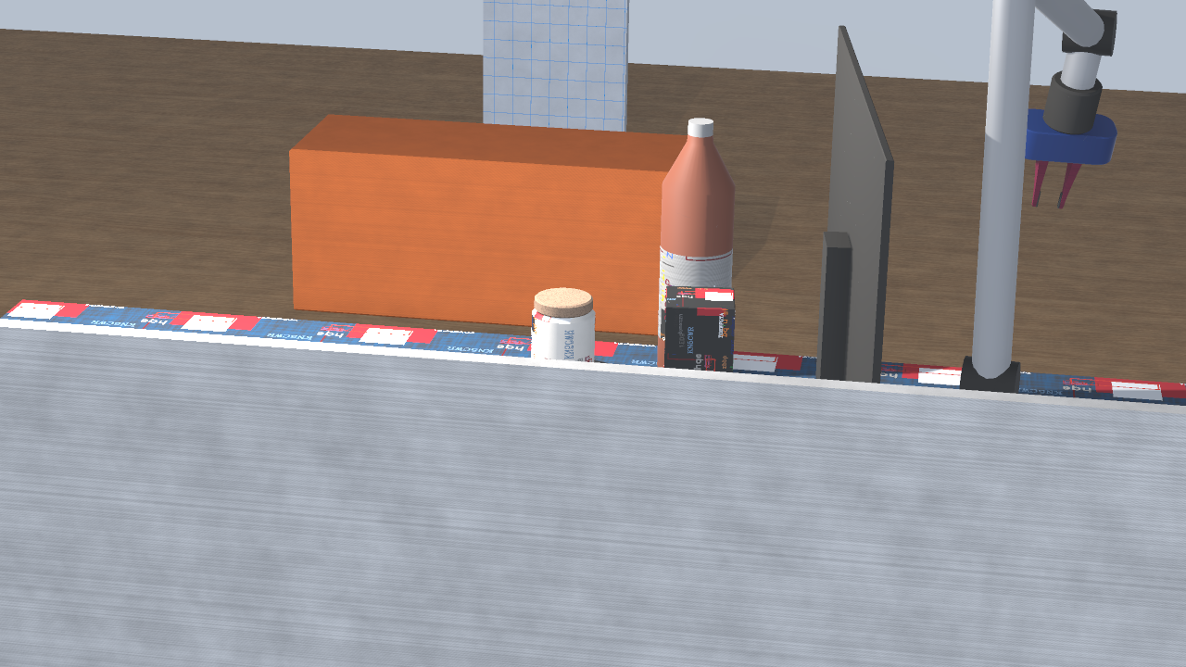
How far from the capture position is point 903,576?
2.078m

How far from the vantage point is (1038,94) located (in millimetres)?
6867

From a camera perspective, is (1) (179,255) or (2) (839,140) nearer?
(2) (839,140)

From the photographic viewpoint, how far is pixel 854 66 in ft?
8.122

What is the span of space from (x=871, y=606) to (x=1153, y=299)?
10.522ft

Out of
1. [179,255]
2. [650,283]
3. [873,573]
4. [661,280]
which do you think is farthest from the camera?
[179,255]

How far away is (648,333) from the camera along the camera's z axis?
4853 millimetres

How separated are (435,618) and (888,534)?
42.9 centimetres

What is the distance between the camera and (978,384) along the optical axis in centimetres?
256.0

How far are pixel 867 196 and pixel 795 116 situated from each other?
432.8cm

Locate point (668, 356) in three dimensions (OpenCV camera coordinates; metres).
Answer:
(0.081, 0.024, 2.508)

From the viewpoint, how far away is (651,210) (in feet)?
15.621

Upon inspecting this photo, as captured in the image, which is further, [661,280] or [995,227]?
[661,280]

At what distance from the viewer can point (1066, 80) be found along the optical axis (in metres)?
2.889

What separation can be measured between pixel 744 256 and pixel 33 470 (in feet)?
10.883

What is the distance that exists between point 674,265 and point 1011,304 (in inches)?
18.00

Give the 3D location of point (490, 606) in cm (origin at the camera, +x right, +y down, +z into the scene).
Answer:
(-9.5, 25.2, 215.5)

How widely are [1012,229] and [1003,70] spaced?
0.181 meters

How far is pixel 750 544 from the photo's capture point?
209.2 cm

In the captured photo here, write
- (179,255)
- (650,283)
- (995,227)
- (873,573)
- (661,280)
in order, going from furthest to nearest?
1. (179,255)
2. (650,283)
3. (661,280)
4. (995,227)
5. (873,573)

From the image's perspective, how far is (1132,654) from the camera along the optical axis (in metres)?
2.068

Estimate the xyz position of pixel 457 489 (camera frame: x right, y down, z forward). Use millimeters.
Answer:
(-123, 142, 2120)
